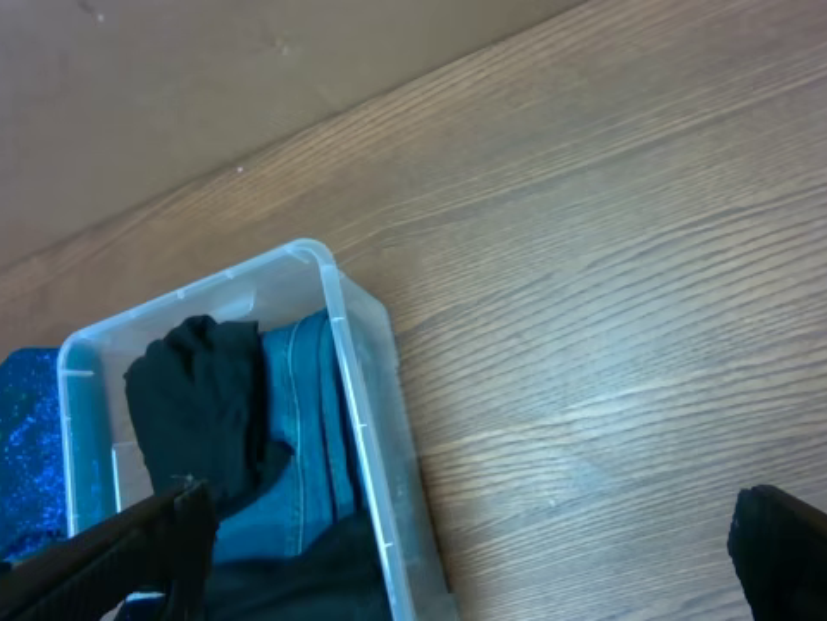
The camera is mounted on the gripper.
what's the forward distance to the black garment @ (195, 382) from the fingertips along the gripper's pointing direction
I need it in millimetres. Around 319 mm to go.
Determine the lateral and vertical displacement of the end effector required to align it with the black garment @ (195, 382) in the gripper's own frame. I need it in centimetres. The gripper should go 23.1 cm to the left and 17.5 cm down.
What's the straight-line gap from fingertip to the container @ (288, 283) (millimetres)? Roughly 408 mm.
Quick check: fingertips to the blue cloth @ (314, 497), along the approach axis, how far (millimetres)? Around 281 mm forward.
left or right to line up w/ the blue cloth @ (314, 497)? The answer is left.
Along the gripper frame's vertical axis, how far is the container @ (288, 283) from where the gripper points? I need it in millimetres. The up/down offset of the container @ (288, 283) from the tool axis, in the gripper's own frame, is 105 mm down.
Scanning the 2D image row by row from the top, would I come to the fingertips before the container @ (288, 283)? No.
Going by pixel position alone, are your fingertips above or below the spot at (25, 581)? In the image, the fingertips are above the spot at (25, 581).
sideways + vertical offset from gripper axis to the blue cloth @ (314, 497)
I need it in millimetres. In the gripper's frame, pointing the fingers straight at the blue cloth @ (314, 497) calls for a shift of 132 mm to the left and 261 mm down.
